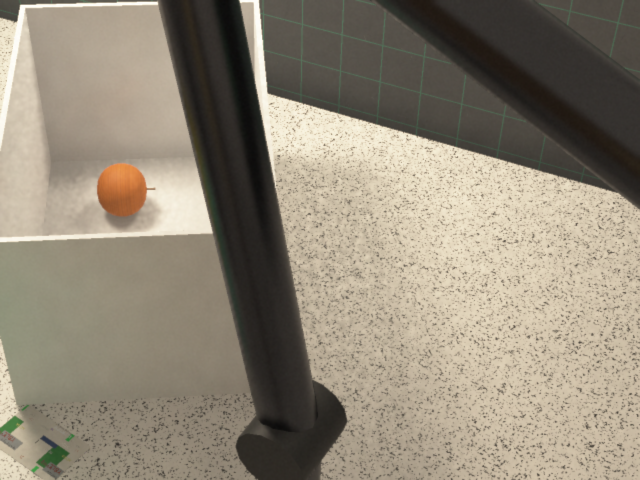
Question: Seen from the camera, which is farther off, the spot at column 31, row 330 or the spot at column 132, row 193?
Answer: The spot at column 132, row 193.

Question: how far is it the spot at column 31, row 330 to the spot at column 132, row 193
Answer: 0.28 m.

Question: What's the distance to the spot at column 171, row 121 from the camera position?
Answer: 1.40 m.

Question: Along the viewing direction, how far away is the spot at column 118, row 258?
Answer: 1.03 m.

